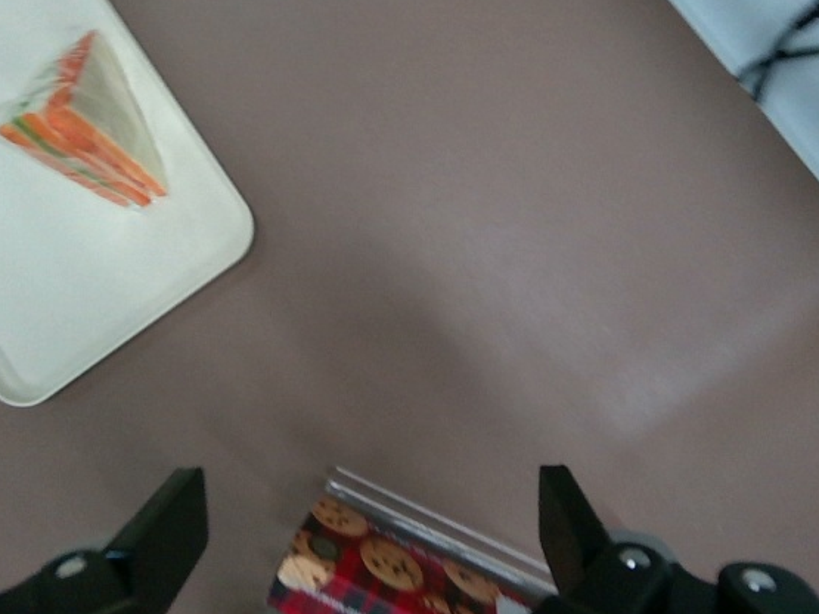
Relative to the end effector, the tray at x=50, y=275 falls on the left.
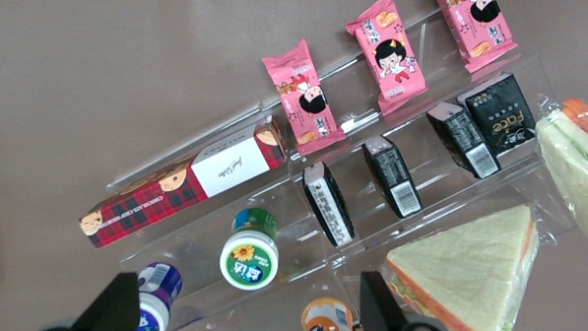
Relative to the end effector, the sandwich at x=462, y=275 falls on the right.
